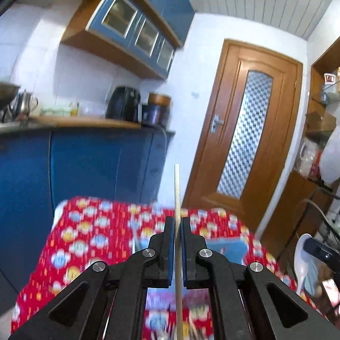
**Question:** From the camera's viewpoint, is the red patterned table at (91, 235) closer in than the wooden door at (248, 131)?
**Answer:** Yes

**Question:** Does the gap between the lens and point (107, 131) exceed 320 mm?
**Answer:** Yes

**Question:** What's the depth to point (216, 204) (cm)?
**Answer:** 156.9 cm

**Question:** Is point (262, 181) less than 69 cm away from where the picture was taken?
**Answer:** No

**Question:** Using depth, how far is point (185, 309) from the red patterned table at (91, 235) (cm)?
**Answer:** 25.2 cm

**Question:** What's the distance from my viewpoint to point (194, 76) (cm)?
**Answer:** 142.1 cm

